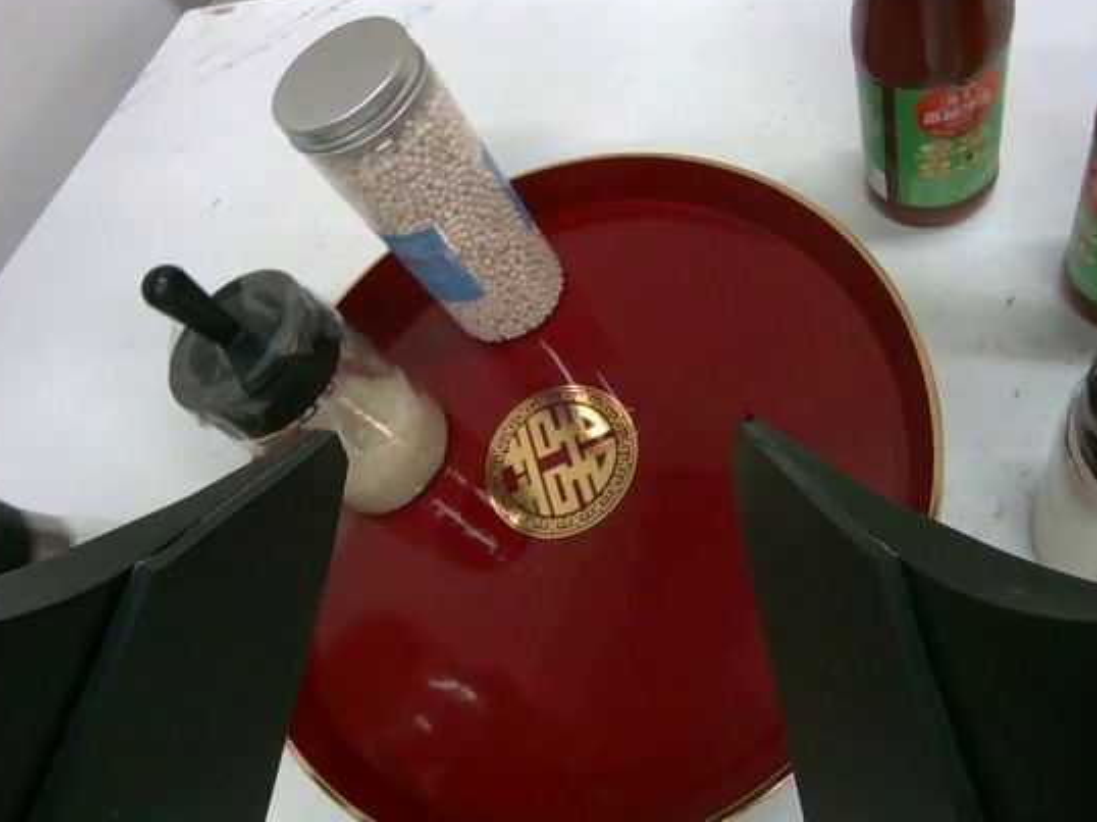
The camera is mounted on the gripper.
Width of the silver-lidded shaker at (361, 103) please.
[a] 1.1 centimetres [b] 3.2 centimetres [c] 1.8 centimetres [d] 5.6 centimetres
[d] 5.6 centimetres
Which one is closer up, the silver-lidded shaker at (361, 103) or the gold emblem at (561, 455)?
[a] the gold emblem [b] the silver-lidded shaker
[b] the silver-lidded shaker
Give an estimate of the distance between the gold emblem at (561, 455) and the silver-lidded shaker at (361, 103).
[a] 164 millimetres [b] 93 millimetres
[a] 164 millimetres
